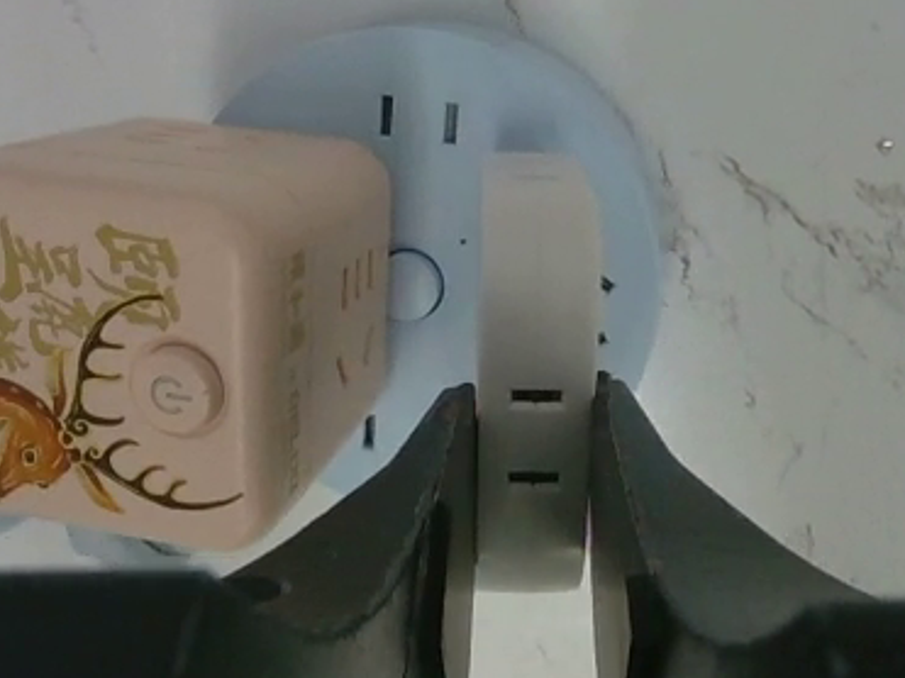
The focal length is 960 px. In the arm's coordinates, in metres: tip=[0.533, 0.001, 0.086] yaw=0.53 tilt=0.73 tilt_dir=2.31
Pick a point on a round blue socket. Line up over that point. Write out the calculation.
Round blue socket: pixel (430, 98)
Going straight down, the gripper lands at: (535, 405)
Error right in the image ≈ -0.032 m
Error up in the image ≈ 0.049 m
Image right, in the arm's axes = (cos(yaw), sin(yaw)) = (cos(0.53), sin(0.53)) = (0.863, 0.506)
Image up, in the arm's axes = (-sin(yaw), cos(yaw)) = (-0.506, 0.863)
Move = error right * image right + error up * image up = -0.032 * (0.863, 0.506) + 0.049 * (-0.506, 0.863) = (-0.052, 0.026) m
Goal = tip + move = (0.533, 0.001) + (-0.052, 0.026) = (0.481, 0.027) m
Length of the move = sqrt((-0.052)^2 + 0.026^2) = 0.058 m
Already lined up (within 0.02 m)? 0.058 >= 0.02, so no
